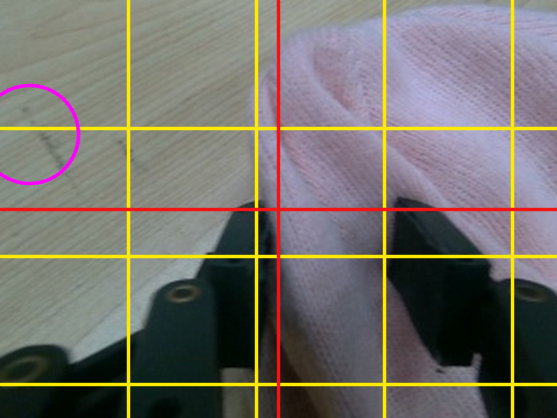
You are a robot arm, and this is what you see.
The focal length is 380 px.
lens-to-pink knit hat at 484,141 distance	12.6 cm
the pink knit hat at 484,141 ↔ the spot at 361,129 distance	5.0 cm
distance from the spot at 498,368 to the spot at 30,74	17.4 cm
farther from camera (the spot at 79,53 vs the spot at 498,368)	The spot at 79,53
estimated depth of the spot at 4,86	14.4 cm
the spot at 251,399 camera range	9.7 cm
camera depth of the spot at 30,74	14.5 cm
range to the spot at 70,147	13.8 cm
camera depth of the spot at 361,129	10.8 cm
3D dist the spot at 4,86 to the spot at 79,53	2.9 cm
